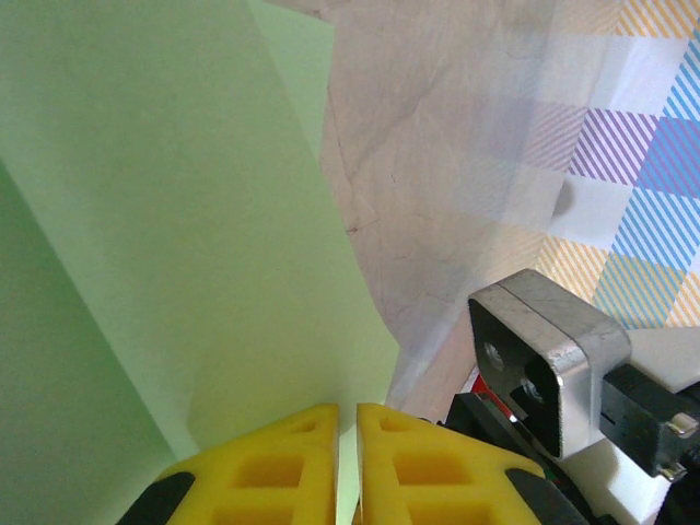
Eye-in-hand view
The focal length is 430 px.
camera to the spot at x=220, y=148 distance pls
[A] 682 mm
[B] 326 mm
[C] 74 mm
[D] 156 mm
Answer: C
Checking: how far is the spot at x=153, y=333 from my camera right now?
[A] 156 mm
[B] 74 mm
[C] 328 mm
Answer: B
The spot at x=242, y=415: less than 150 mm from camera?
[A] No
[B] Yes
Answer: B
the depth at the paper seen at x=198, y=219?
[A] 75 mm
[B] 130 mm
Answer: A
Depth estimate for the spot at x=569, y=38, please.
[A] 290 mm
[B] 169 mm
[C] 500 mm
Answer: A
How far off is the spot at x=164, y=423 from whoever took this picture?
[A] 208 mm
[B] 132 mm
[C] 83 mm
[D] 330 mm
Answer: C
